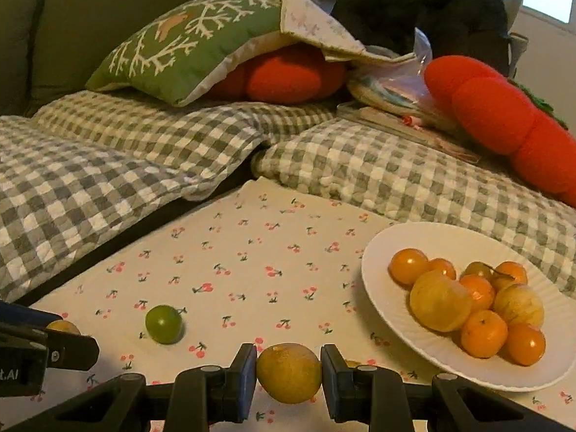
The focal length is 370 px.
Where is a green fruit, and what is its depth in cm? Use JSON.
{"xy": [164, 321], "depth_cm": 24.6}
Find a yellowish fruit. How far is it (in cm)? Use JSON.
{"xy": [439, 301], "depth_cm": 25.1}
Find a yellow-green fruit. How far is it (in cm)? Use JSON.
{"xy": [286, 368], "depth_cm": 12.9}
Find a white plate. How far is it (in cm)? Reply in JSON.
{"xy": [463, 246], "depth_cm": 34.9}
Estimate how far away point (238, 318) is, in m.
0.284
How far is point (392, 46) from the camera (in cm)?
98.2
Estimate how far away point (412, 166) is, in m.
0.431
